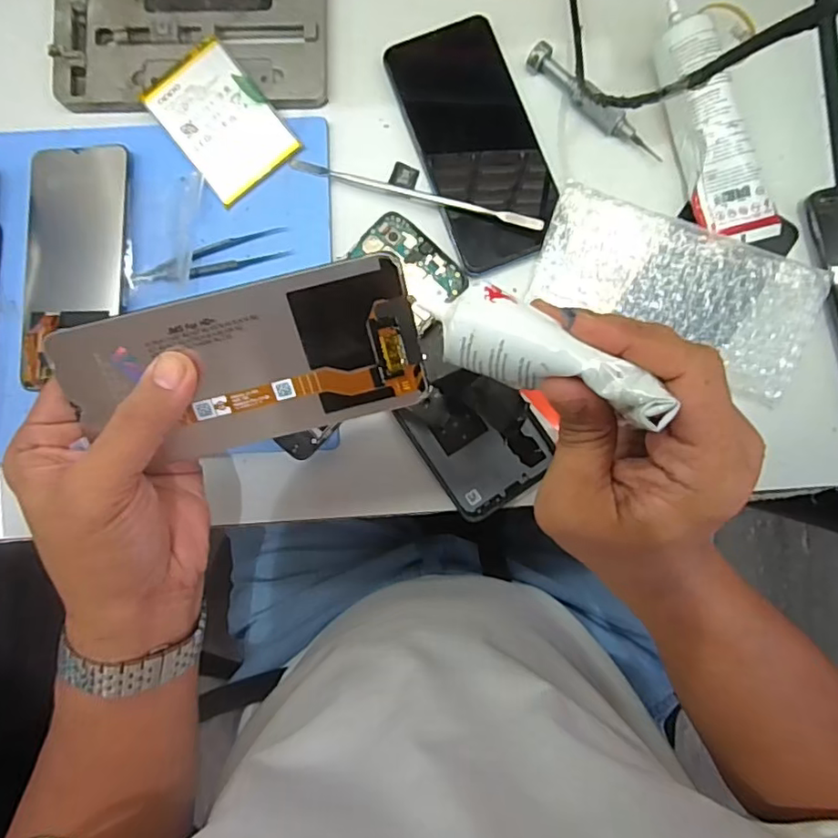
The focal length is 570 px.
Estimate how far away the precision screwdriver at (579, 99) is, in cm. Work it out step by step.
Edge pixels: (531, 49), (660, 162)
Physical size across the view ≈ 11.1 cm
Size in the image = √((660 − 531)² + (162 − 49)²) = 171 px
Distance from the camera = focal length × physical size ÷ size in the image = 570 × 11.1 ÷ 171 = 37.0 cm
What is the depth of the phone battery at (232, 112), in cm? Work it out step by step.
Edge pixels: (174, 67), (265, 178)
Physical size across the view ≈ 9.3 cm
Size in the image = √((265 − 174)² + (178 − 67)²) = 144 px
Distance from the camera = focal length × physical size ÷ size in the image = 570 × 9.3 ÷ 144 = 36.8 cm
